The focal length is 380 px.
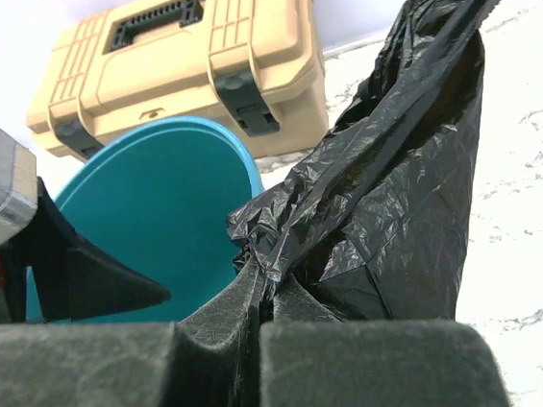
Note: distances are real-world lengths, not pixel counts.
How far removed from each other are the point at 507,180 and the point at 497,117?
0.343 feet

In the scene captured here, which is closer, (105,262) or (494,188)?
(105,262)

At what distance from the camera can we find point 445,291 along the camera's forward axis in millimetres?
163

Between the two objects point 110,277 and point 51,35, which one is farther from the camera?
point 51,35

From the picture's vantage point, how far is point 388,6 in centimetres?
64.2

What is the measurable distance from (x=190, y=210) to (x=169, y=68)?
19.9 centimetres

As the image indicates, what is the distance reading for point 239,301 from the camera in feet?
0.309

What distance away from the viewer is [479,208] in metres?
0.477

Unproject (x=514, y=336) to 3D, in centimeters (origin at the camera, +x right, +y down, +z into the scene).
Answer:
(27.0, 14.7, 40.0)

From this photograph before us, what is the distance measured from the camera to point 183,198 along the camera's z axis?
1.305 ft

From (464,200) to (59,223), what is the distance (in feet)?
0.676

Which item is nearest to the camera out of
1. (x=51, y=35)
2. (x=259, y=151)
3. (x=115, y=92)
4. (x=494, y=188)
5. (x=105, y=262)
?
(x=105, y=262)

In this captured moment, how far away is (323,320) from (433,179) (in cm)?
9.5

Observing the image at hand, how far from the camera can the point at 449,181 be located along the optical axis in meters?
0.154

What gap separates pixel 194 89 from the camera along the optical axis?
0.492 metres

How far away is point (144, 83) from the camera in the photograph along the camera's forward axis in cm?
49.9

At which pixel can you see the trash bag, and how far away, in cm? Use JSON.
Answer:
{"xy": [398, 189], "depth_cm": 14.0}

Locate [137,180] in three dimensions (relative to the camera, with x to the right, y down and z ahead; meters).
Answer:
(-0.129, -0.022, 0.368)
